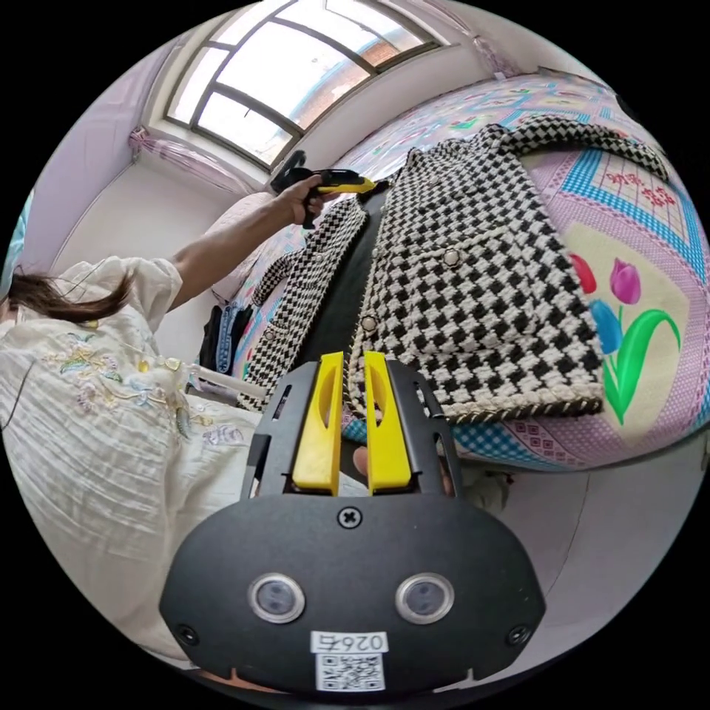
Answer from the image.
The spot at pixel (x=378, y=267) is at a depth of 30.5 cm.
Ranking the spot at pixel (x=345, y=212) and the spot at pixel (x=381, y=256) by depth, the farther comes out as the spot at pixel (x=345, y=212).
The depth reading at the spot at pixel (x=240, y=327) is 90.9 cm.
